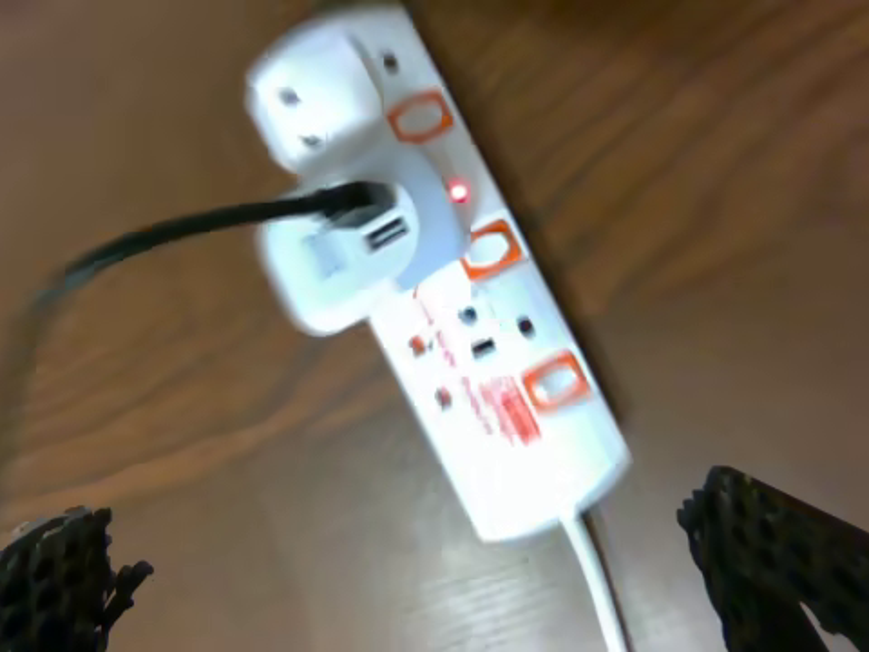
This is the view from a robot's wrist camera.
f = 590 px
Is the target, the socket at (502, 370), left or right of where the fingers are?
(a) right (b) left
a
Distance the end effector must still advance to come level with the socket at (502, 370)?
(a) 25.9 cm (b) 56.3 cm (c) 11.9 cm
c
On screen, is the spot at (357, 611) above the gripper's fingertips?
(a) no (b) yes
a
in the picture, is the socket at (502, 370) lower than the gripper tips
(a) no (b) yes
a
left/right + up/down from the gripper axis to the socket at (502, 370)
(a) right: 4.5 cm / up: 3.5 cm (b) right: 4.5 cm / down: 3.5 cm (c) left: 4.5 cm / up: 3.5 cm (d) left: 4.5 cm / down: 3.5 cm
b
